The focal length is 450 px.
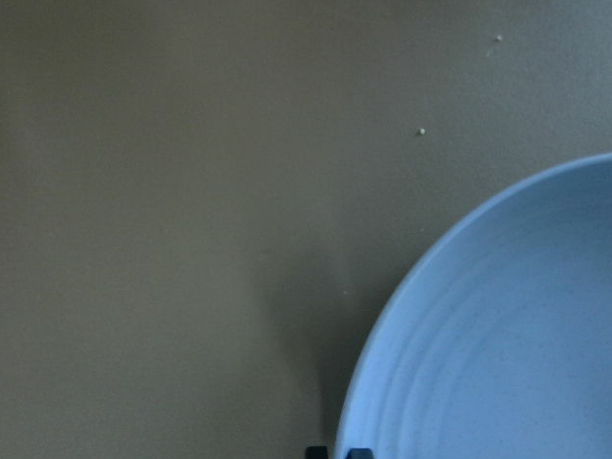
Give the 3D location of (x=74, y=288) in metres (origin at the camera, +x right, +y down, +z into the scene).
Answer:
(-0.082, 0.021, 0.162)

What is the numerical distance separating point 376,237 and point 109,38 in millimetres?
122

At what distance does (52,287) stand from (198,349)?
5.6 centimetres

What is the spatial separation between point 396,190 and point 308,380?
0.08 m

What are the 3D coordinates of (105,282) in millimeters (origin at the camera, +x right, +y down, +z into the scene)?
(-72, 19, 163)

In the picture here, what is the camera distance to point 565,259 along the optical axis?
17.0cm

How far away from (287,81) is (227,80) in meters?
0.02

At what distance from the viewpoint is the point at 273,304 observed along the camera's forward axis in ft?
0.55

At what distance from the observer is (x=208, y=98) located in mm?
168

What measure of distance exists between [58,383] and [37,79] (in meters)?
0.11

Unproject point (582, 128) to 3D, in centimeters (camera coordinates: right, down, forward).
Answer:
(11.0, -4.1, 18.1)

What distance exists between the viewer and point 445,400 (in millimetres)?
167

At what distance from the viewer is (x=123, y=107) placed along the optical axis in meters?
0.17

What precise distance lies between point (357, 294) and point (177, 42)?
0.377ft

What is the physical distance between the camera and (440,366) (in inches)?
6.58

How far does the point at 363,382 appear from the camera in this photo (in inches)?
6.38

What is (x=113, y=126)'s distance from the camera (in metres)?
0.17

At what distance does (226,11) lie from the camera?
0.17m
